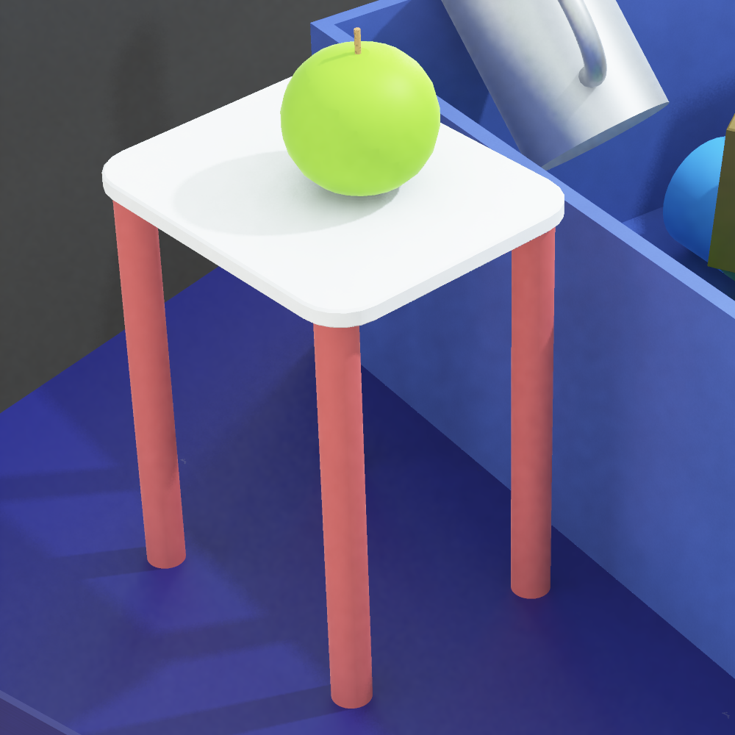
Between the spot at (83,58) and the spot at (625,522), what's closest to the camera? spot at (625,522)
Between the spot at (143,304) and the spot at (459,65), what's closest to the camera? spot at (143,304)
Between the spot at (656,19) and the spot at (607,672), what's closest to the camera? spot at (607,672)
